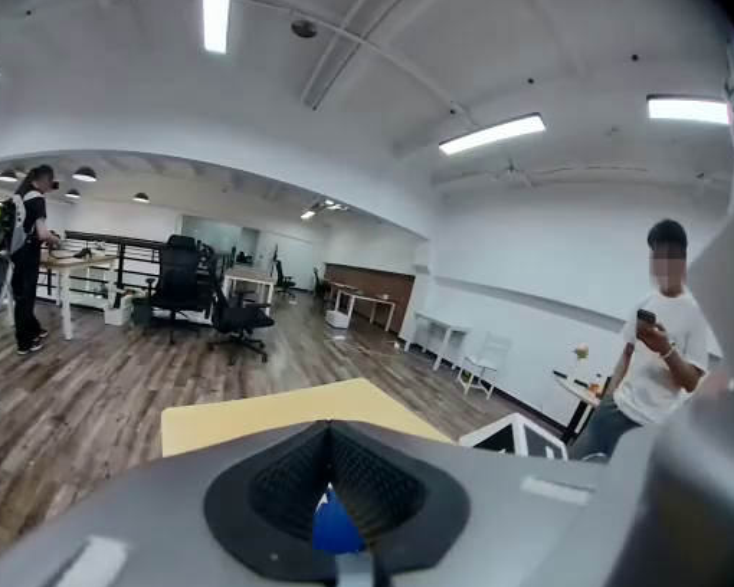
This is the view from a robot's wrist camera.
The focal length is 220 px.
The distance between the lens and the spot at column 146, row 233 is 3749 mm.
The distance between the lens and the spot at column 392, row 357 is 3340 mm.
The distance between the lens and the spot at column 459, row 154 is 3076 mm.
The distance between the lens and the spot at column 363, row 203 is 3274 mm.
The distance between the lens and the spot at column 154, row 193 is 3449 mm.
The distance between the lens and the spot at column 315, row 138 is 2736 mm.
